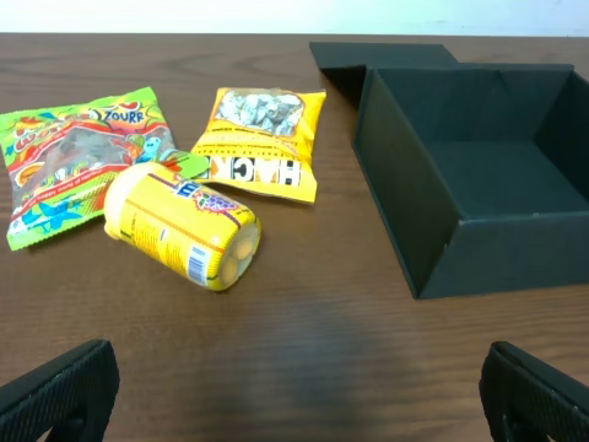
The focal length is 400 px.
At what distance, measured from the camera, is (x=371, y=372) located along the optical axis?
0.758 ft

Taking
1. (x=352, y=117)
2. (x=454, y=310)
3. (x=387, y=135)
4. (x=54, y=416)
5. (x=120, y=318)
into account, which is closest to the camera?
(x=54, y=416)

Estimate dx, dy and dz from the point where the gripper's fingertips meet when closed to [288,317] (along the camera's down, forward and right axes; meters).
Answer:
(0.027, 0.157, -0.003)

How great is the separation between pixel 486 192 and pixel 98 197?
0.317 m

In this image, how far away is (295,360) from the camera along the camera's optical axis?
23.3cm

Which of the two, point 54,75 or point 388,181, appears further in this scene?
point 54,75

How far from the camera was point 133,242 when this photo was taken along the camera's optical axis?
25.6 cm

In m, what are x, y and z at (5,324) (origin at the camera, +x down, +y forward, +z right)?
(0.062, 0.235, -0.172)

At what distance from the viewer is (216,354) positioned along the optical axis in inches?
9.14

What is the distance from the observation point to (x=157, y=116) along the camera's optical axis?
380 millimetres

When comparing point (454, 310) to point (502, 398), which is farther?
point (454, 310)

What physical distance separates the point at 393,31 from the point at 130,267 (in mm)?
534

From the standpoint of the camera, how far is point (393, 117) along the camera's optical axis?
0.294 m

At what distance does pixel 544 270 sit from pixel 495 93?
0.182 m

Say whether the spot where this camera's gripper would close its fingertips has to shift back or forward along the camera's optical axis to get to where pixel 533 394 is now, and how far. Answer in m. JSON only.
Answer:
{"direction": "back", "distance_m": 0.020}

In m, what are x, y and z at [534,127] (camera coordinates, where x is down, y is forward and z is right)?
(-0.096, 0.402, 0.244)

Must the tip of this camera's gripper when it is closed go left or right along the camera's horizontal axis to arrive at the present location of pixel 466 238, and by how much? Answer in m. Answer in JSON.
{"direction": "right", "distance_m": 0.098}

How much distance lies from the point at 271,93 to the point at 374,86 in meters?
0.107

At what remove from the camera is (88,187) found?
27.9cm

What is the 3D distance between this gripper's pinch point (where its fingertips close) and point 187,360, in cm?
15.4

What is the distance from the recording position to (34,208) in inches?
10.59

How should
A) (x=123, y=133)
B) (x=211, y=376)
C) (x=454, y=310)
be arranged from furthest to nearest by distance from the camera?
(x=123, y=133) → (x=454, y=310) → (x=211, y=376)

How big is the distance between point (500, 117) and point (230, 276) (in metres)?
0.310

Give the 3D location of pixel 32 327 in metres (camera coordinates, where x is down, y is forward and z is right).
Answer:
(0.063, 0.235, -0.156)

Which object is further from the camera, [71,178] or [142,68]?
[142,68]

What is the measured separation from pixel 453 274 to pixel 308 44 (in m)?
0.417

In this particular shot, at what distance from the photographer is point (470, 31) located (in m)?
0.628
